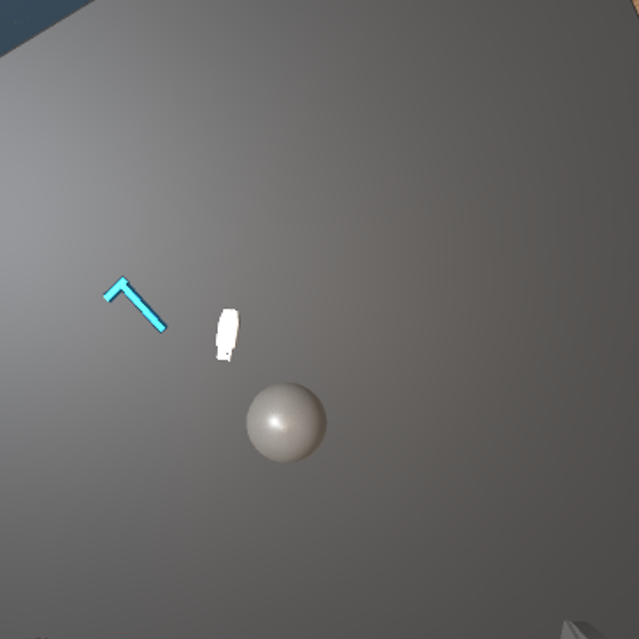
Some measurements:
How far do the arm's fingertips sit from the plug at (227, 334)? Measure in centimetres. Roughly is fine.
24
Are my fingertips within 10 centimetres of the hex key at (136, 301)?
no
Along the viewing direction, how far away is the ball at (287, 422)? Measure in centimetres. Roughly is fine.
34
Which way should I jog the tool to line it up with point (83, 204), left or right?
left
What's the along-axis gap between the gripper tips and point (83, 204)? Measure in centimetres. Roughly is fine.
28
